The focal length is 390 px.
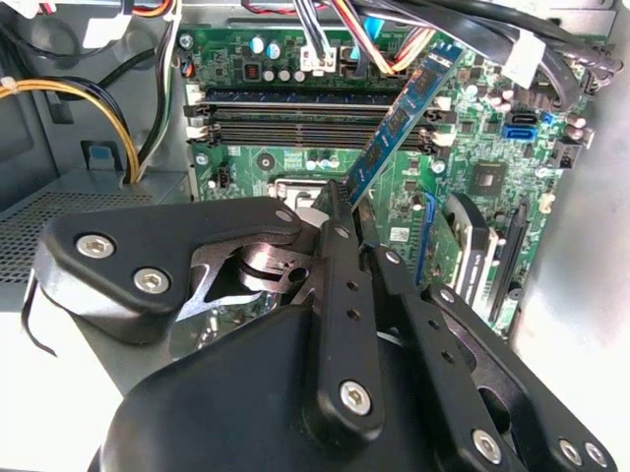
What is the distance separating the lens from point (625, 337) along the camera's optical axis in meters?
0.201

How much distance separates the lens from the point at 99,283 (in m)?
0.068

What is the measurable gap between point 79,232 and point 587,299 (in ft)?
0.867

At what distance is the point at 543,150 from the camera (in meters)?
0.245

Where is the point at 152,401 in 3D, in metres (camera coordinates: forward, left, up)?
(0.057, 0.024, -0.025)

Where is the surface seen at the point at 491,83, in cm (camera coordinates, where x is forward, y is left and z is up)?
(22.7, -10.4, 8.8)

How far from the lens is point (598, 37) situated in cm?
21.5

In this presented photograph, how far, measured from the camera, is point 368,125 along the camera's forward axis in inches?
9.40

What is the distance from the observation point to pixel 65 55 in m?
0.244

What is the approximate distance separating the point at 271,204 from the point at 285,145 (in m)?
0.138

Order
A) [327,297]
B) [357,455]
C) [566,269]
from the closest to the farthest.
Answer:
[357,455] → [327,297] → [566,269]

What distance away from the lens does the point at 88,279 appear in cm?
6.8

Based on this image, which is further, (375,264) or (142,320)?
(375,264)

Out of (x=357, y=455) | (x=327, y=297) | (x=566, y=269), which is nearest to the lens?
(x=357, y=455)

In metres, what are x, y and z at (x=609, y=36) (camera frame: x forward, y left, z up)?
(0.215, -0.165, 0.110)

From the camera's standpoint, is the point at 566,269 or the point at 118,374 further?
the point at 566,269

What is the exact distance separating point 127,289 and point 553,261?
0.921 ft

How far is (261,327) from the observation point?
0.081 meters

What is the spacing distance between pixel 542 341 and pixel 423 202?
0.441 ft

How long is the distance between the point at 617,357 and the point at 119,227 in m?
0.248

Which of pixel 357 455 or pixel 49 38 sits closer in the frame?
pixel 357 455

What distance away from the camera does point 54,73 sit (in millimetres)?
251

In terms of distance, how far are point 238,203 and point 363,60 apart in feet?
0.386
